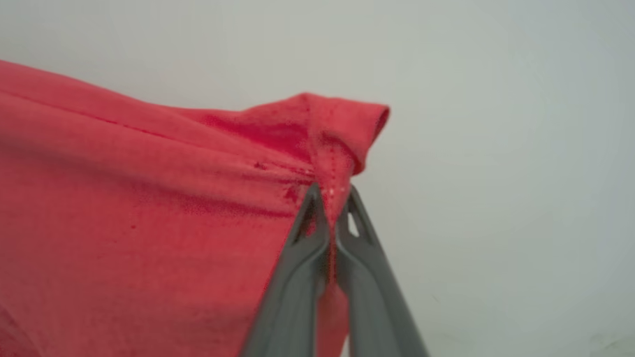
the spot at 464,42 range from camera (m)	0.273
the spot at 417,217 z distance from camera (m)	0.340
distance to the spot at 479,267 minus distance to the spot at 605,136 (m)	0.071
the spot at 445,119 camera range (m)	0.297
